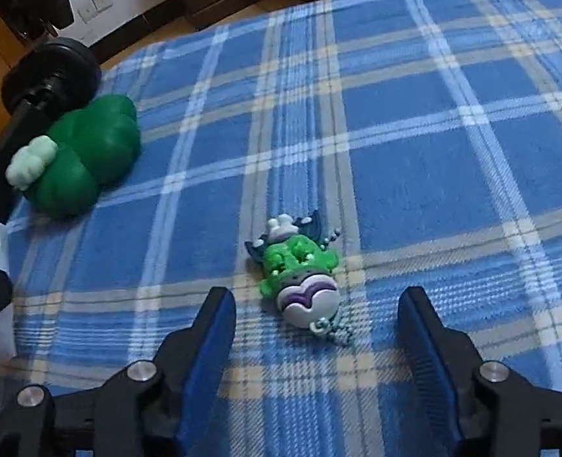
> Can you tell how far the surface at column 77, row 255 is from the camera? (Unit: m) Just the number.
0.197
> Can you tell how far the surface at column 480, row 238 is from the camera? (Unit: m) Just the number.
0.131
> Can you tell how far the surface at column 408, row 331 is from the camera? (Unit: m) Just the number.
0.105
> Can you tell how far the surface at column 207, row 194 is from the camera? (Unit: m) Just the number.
0.190
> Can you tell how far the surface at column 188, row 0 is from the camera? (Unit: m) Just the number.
1.500
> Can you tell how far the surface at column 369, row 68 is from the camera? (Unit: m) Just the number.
0.206
